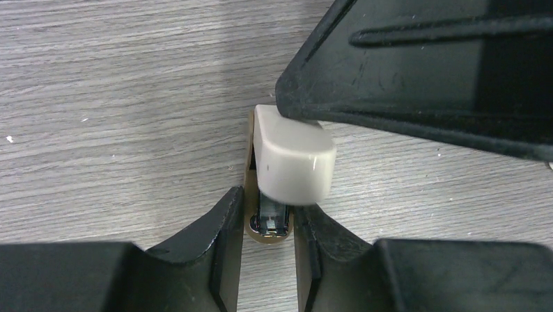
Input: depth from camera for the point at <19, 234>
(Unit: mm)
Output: About 146 millimeters.
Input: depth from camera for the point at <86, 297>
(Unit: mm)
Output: About 30 millimeters.
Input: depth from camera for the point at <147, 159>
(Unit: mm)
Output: About 149 millimeters.
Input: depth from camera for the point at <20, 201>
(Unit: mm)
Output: About 145 millimeters.
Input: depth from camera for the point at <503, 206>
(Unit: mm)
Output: About 169 millimeters.
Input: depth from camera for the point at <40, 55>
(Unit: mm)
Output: About 141 millimeters.
